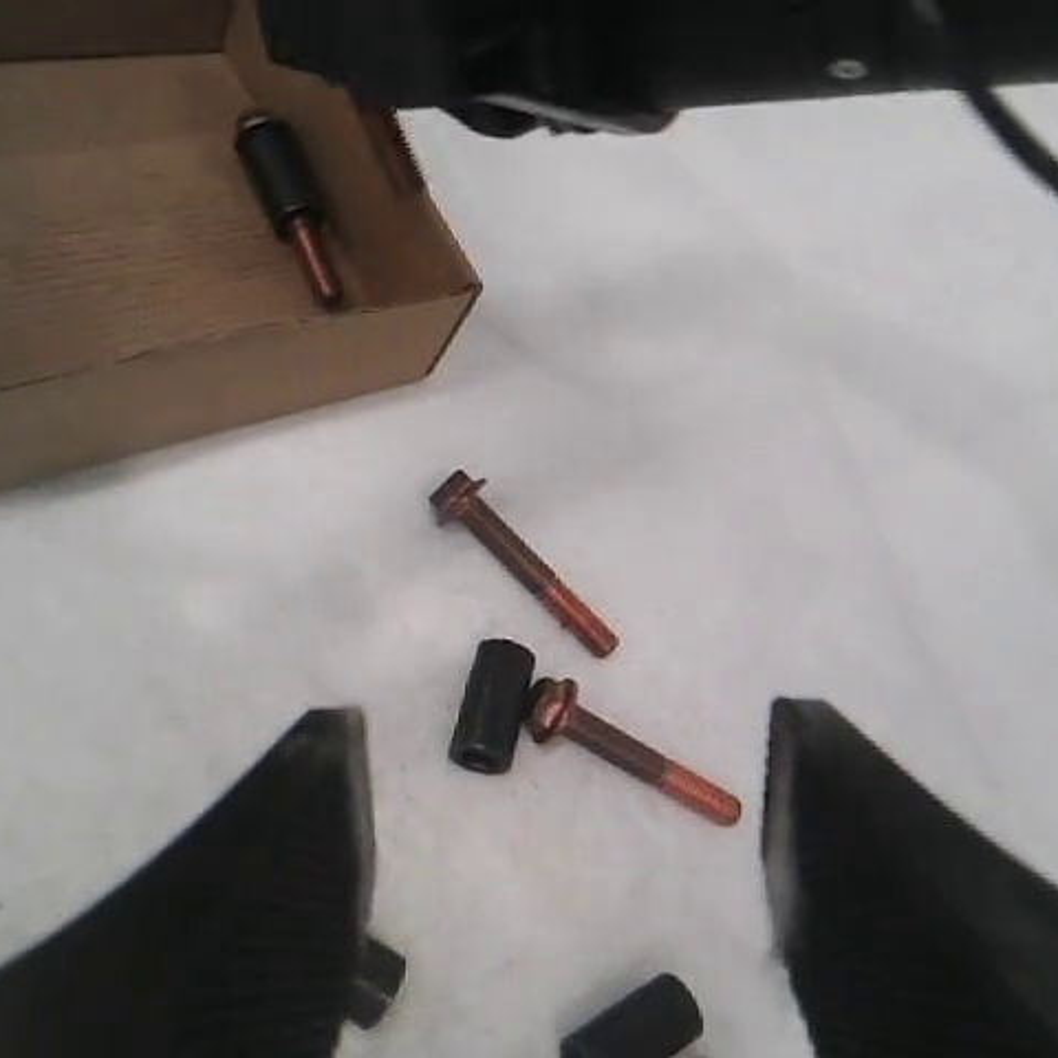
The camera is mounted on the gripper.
> Roughly how long would you say the black sleeve at (490,706) is?
[A] 9 mm
[B] 23 mm
[C] 36 mm
[D] 15 mm
C
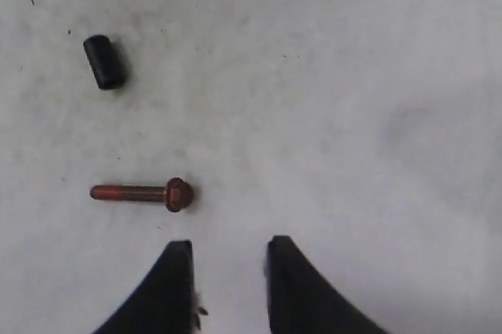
> Roughly how long would you say the sleeve at (104,61) is?
[A] 75 mm
[B] 34 mm
[C] 51 mm
B
